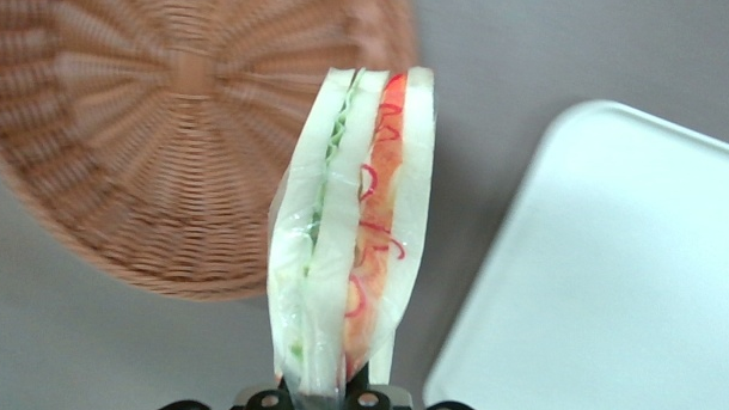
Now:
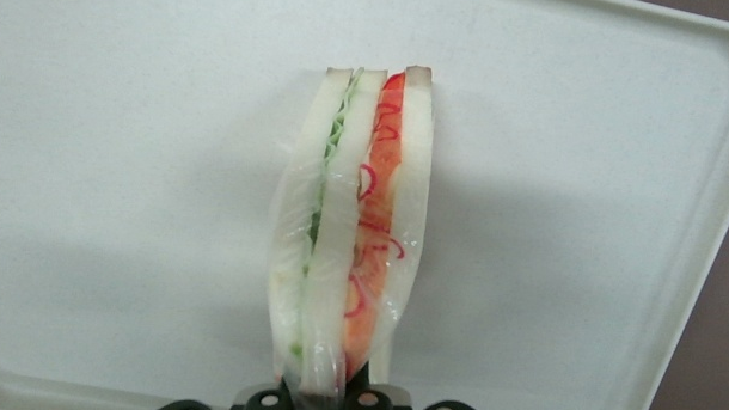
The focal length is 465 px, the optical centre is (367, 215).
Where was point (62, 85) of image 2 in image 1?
[581, 234]
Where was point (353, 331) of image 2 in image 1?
moved
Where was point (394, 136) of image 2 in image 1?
moved
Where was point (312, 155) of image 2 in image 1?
moved
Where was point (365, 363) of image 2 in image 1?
on the gripper
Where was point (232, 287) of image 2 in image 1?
[639, 381]
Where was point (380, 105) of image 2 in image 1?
moved
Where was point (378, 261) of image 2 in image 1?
moved
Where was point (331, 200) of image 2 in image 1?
moved
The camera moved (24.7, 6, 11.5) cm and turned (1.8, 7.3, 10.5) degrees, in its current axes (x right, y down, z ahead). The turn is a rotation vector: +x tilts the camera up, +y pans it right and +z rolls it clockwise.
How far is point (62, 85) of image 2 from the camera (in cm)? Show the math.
Match in image 1: (581, 234)
Lens distortion: small
Corrected for the turn = (581, 234) rotated by (-1.8, -7.3, -10.5) degrees = (514, 215)
Disparity in x = 514 − 62 = 452 px
Pixels from centre = 514 − 367 = 147 px
Depth = (focal length × move right − pixels from centre × move ahead) ÷ disparity = (465 × 24.7 − 147 × 11.5) ÷ 452 = (11485.5 − 1690.5) ÷ 452 = 9795 ÷ 452 = 21.7 cm
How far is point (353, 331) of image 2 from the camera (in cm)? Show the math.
Match in image 1: it moved, so can't triangulate
Depth by eye ≈ 13.6 cm
